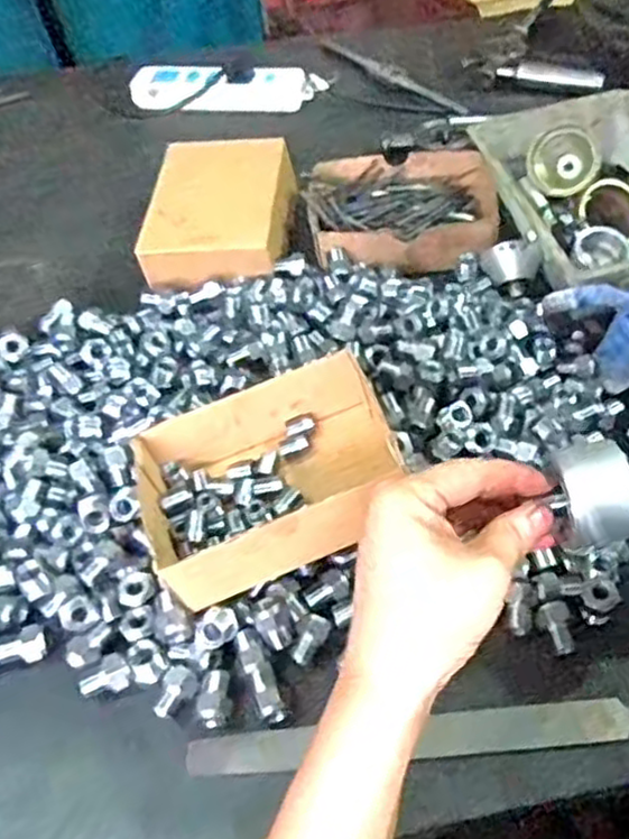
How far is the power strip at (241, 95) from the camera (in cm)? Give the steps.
Edges: (128, 86), (326, 90)
Actual span ≈ 23.3 cm
Span in the image = √((326 − 128)² + (90 − 86)²) = 198 px
Focal length ≈ 790 px
Depth = focal length × actual span / span in the image = 790 × 23.3 / 198 = 93.0 cm
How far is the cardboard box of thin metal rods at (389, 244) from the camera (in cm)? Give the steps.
Edges: (310, 221), (500, 209)
Actual span ≈ 17.7 cm
Span in the image = √((500 − 310)² + (221 − 209)²) = 190 px
Depth = focal length × actual span / span in the image = 790 × 17.7 / 190 = 73.6 cm
